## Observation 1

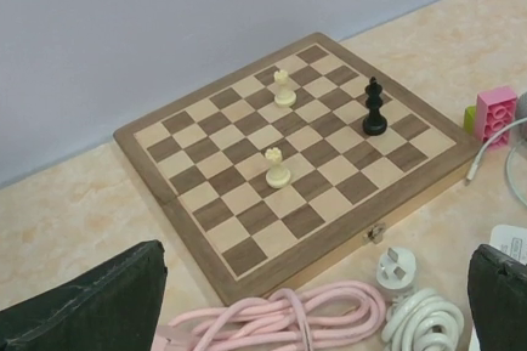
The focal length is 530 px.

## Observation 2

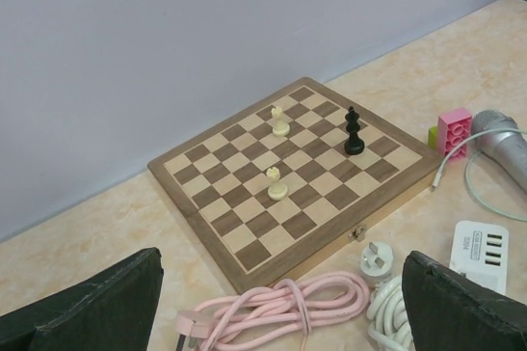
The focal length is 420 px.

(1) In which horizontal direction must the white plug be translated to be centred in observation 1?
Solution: left
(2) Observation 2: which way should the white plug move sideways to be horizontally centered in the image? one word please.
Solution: left
